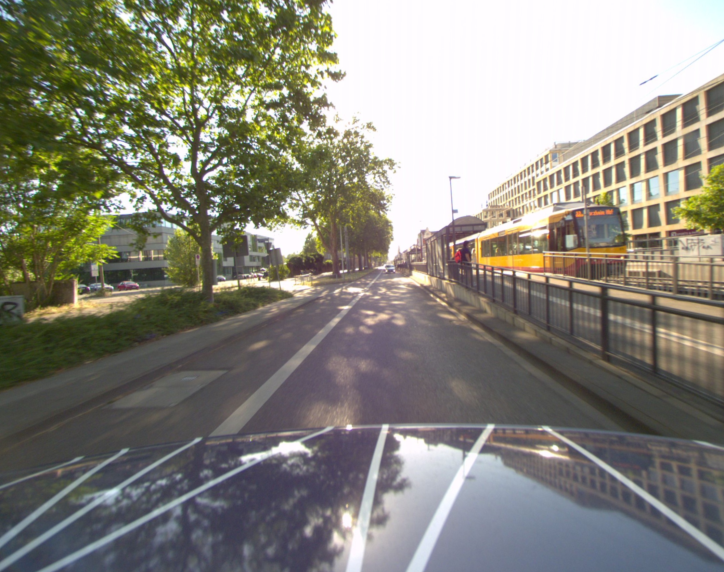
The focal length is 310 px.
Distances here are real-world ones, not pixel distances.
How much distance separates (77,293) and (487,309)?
22585 mm

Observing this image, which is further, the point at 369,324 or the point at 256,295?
the point at 256,295

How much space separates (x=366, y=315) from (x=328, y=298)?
6.06 m

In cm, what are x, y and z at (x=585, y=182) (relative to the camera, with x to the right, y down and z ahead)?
(4028, -1850, 5197)

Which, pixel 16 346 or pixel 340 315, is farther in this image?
pixel 340 315

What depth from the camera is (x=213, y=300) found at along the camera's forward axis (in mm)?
11556

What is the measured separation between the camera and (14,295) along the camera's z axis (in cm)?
1801

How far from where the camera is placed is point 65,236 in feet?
55.0

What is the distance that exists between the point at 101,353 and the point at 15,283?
18598 mm

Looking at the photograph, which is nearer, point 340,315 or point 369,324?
point 369,324

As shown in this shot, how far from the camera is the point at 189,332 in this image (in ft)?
29.8

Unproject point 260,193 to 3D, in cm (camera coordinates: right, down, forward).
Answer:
(-374, -346, 1179)

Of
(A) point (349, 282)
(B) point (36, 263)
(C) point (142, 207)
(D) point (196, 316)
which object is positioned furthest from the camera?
(A) point (349, 282)

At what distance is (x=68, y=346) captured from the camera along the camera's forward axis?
6310mm

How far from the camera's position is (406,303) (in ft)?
42.5

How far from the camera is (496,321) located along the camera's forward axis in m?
7.25

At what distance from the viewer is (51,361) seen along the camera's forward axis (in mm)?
5739

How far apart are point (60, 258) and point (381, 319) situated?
1953 cm

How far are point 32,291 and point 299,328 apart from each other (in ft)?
59.8

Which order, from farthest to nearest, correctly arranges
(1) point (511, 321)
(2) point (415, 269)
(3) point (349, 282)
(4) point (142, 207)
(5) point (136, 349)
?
(2) point (415, 269) > (3) point (349, 282) > (4) point (142, 207) > (5) point (136, 349) > (1) point (511, 321)

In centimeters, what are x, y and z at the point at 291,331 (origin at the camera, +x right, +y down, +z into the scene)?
(-183, 118, 850)

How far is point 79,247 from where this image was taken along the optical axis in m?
19.4

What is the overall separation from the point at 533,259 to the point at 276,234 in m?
33.9
